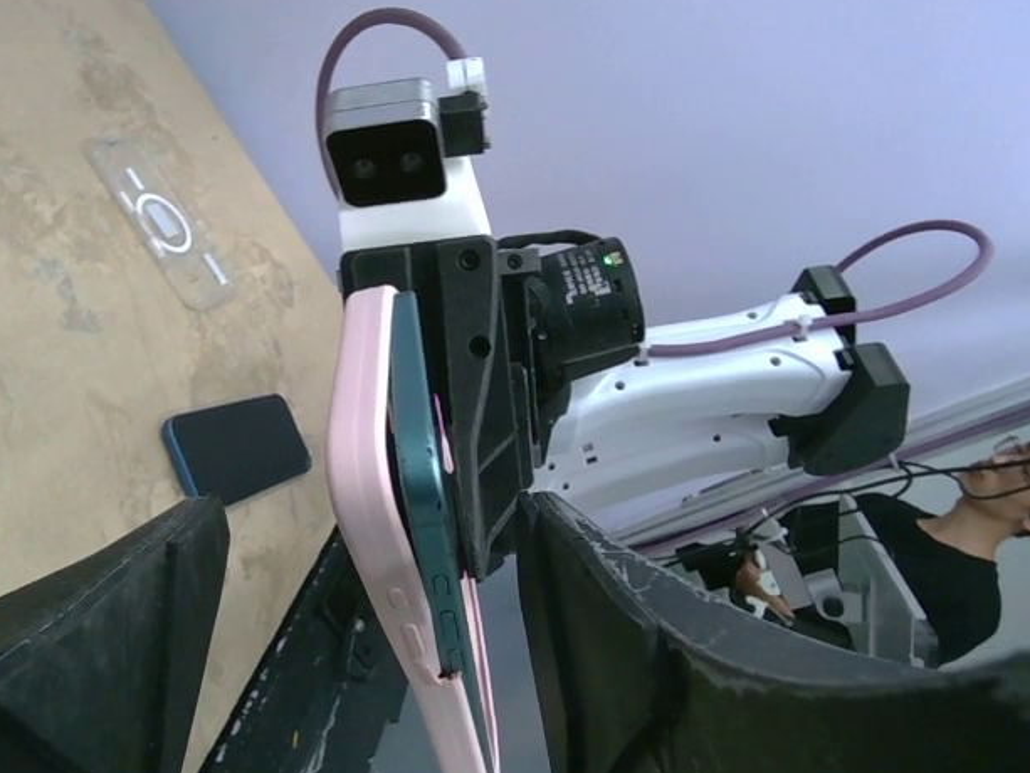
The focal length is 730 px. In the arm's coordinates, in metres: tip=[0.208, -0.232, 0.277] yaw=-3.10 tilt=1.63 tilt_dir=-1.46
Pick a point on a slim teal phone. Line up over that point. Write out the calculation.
Slim teal phone: at (425, 483)
Where the gripper would land: (372, 508)
Offset right in the picture ≈ -0.004 m
Offset up in the picture ≈ -0.004 m
Picture right, in the arm's axes = (cos(yaw), sin(yaw)) = (cos(-3.10), sin(-3.10)) = (-0.999, -0.042)
Picture up, in the arm's axes = (-sin(yaw), cos(yaw)) = (0.042, -0.999)
Move = offset right × picture right + offset up × picture up = -0.004 × (-0.999, -0.042) + (-0.004) × (0.042, -0.999) = (0.004, 0.004) m
Target = tip + move = (0.208, -0.232) + (0.004, 0.004) = (0.212, -0.228) m
Length of the move = √(0.004² + 0.004²) = 0.006 m
Lined up already (within 0.02 m)? 0.006 < 0.02, so yes
